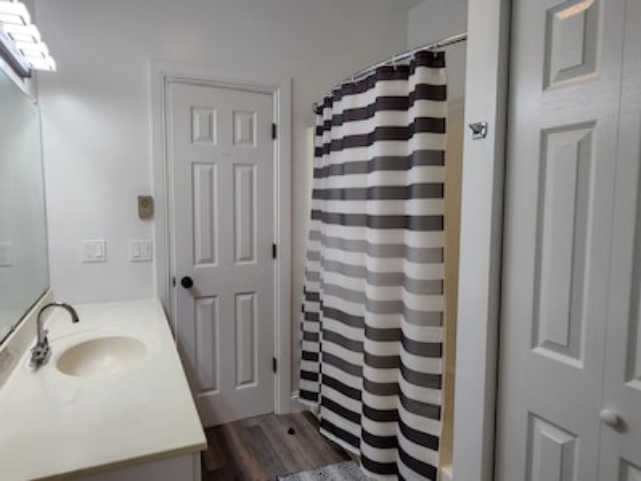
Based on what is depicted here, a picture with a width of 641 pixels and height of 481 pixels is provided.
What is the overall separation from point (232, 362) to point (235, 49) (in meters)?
1.79

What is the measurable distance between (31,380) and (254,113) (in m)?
1.64

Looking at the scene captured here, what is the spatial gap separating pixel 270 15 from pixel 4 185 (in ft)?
5.34

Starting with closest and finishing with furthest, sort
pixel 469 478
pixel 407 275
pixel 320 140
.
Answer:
pixel 469 478, pixel 407 275, pixel 320 140

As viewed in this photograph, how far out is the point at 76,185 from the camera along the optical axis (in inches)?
74.8

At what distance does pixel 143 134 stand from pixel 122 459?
1.62 metres

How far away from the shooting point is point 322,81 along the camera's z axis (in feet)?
7.84

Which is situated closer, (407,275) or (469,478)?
(469,478)

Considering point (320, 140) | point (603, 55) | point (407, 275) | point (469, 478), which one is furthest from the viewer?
point (320, 140)

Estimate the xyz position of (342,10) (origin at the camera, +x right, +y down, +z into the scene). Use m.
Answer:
(0.13, -1.39, 2.41)

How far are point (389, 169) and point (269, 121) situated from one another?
3.01 ft

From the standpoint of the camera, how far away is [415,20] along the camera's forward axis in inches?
100

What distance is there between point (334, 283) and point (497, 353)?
89 centimetres

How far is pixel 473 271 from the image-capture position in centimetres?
125

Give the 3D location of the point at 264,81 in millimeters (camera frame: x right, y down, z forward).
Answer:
(-322, -896, 2217)

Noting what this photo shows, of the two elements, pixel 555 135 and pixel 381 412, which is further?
pixel 381 412

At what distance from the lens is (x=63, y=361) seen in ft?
4.74

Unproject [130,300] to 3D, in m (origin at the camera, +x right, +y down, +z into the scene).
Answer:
(-1.01, 0.32, 2.05)

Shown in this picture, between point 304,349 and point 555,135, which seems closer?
point 555,135

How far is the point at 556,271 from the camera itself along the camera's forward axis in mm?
1056

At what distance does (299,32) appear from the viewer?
231 centimetres

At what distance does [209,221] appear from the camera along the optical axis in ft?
7.13

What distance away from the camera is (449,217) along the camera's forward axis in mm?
2162
